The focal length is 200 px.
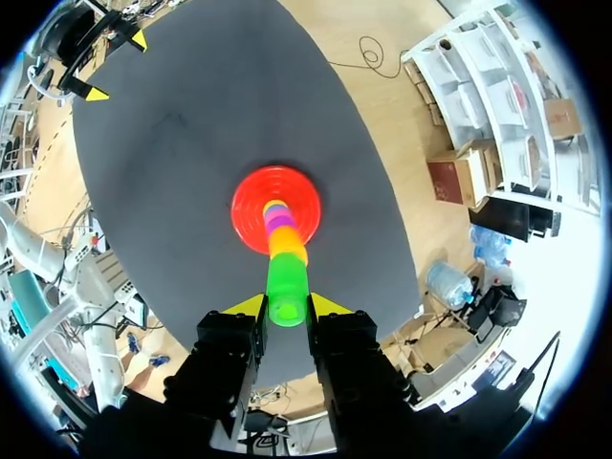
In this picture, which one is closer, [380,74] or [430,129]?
[380,74]

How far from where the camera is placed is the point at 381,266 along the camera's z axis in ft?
1.494

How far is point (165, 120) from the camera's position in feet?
1.077

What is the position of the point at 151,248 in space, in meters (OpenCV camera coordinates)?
(-0.336, 0.058, 0.386)

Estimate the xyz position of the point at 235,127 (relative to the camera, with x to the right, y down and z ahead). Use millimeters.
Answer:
(-116, -187, 353)

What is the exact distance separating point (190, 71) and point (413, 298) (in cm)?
83.3

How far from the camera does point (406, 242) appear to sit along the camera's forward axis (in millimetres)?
449

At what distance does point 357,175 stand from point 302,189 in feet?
0.400

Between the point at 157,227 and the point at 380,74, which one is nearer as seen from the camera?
the point at 157,227

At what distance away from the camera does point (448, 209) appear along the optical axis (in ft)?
4.216

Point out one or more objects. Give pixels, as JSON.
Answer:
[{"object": "green cylinder", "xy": [284, 291]}]

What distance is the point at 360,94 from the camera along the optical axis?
1.039 meters

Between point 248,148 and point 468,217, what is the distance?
1.912 metres

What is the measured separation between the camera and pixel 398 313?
1.655 feet

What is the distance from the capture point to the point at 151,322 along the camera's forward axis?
45.69 inches

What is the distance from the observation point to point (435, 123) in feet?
3.623

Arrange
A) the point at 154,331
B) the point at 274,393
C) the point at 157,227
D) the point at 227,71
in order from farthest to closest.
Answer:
the point at 274,393 → the point at 154,331 → the point at 157,227 → the point at 227,71

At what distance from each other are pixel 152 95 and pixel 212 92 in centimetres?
16.0
